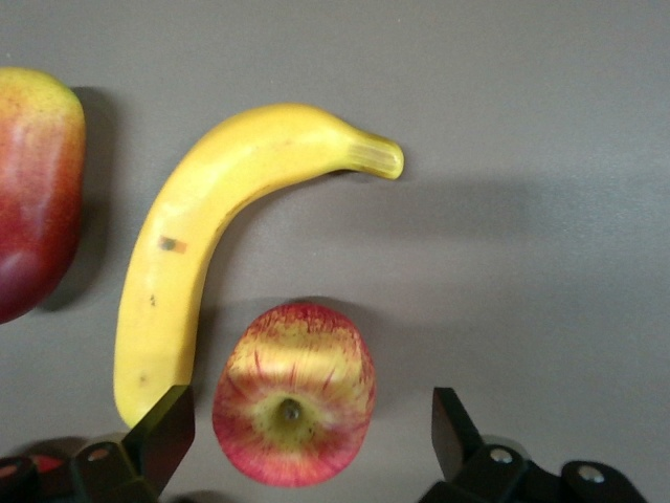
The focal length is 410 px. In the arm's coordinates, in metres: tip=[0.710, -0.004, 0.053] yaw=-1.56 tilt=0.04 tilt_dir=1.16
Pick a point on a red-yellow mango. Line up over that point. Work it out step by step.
Red-yellow mango: pixel (37, 189)
Going straight down, the gripper lands at: (312, 409)
Error right in the image ≈ -0.118 m
Error up in the image ≈ 0.093 m
Image right, in the arm's axes = (cos(yaw), sin(yaw)) = (cos(-1.56), sin(-1.56)) = (0.011, -1.000)
Image up, in the arm's axes = (-sin(yaw), cos(yaw)) = (1.000, 0.011)
Move = error right · image right + error up · image up = -0.118 · (0.011, -1.000) + 0.093 · (1.000, 0.011) = (0.092, 0.119) m
Goal = tip + move = (0.710, -0.004) + (0.092, 0.119) = (0.802, 0.115) m
Distance to move = √(0.092² + 0.119²) = 0.150 m
Lined up to begin with (within 0.02 m)? 0.150 ≥ 0.02, so no
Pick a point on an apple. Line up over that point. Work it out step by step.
Apple: pixel (295, 409)
Going straight down, the gripper lands at: (312, 409)
Error right in the image ≈ -0.007 m
Error up in the image ≈ 0.001 m
Image right, in the arm's axes = (cos(yaw), sin(yaw)) = (cos(-1.56), sin(-1.56)) = (0.011, -1.000)
Image up, in the arm's axes = (-sin(yaw), cos(yaw)) = (1.000, 0.011)
Move = error right · image right + error up · image up = -0.007 · (0.011, -1.000) + 0.001 · (1.000, 0.011) = (0.001, 0.007) m
Goal = tip + move = (0.710, -0.004) + (0.001, 0.007) = (0.711, 0.003) m
Distance to move = √(0.001² + 0.007²) = 0.007 m
Lined up to begin with (within 0.02 m)? 0.007 < 0.02, so yes
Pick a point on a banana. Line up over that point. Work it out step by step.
Banana: pixel (209, 252)
Going straight down, the gripper lands at: (312, 409)
Error right in the image ≈ -0.049 m
Error up in the image ≈ 0.064 m
Image right, in the arm's axes = (cos(yaw), sin(yaw)) = (cos(-1.56), sin(-1.56)) = (0.011, -1.000)
Image up, in the arm's axes = (-sin(yaw), cos(yaw)) = (1.000, 0.011)
Move = error right · image right + error up · image up = -0.049 · (0.011, -1.000) + 0.064 · (1.000, 0.011) = (0.063, 0.050) m
Goal = tip + move = (0.710, -0.004) + (0.063, 0.050) = (0.773, 0.046) m
Distance to move = √(0.063² + 0.050²) = 0.080 m
Lined up to begin with (within 0.02 m)? 0.080 ≥ 0.02, so no
